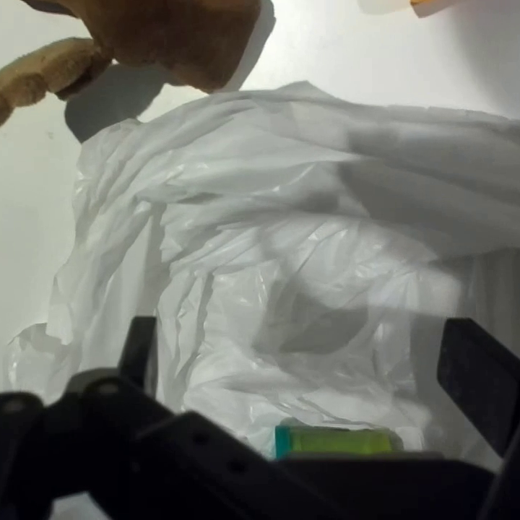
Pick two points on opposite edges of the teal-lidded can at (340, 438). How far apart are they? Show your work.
Actual size: about 6.2 cm
Edge pixels: (275, 441), (397, 437)
Size in the image = sqrt((397 - 275)^2 + (441 - 437)^2) = 122 px
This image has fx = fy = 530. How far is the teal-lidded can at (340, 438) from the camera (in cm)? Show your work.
Distance = focal length * actual size / size in the image = 530 * 6.2 / 122 = 26.9 cm
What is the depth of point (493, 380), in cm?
13.1
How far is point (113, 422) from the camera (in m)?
0.104
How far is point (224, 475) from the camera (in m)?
0.083
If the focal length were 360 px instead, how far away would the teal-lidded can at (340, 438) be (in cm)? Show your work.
Distance = focal length * actual size / size in the image = 360 * 6.2 / 122 = 18.3 cm
